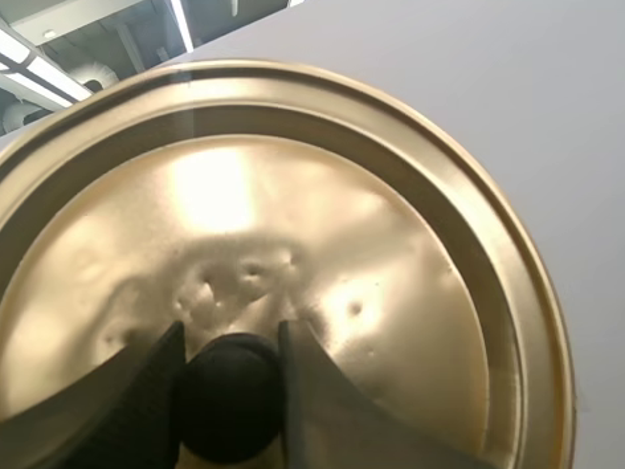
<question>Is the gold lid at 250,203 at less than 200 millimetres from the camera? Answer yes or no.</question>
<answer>Yes.</answer>
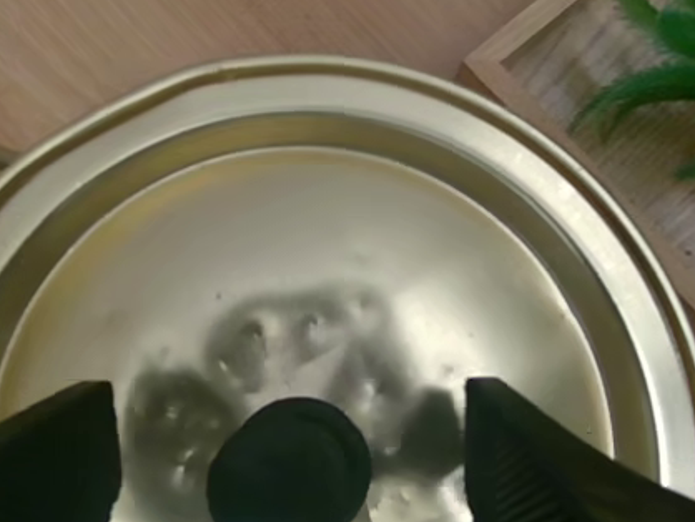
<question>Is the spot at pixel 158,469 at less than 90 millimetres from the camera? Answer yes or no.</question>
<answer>No.</answer>
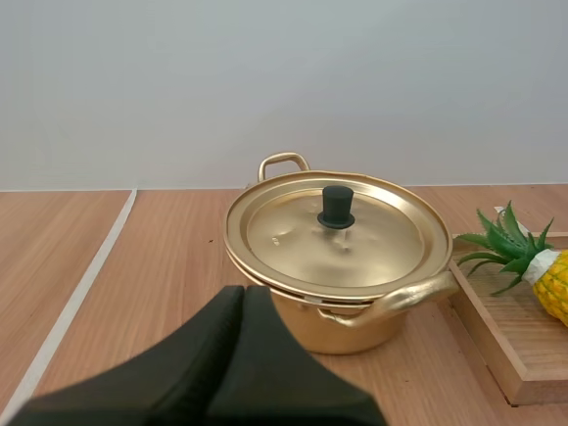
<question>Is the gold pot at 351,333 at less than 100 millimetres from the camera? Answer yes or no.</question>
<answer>No.</answer>
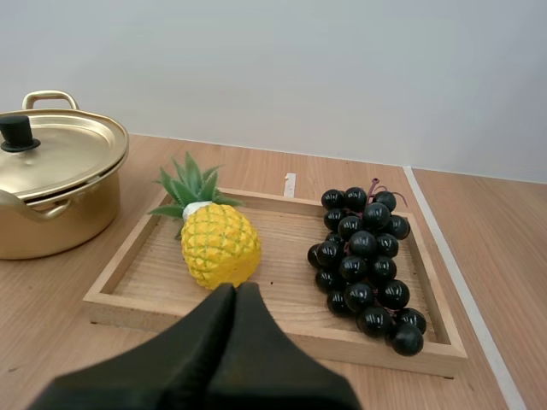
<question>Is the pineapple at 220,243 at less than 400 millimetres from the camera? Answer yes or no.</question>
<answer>Yes.</answer>
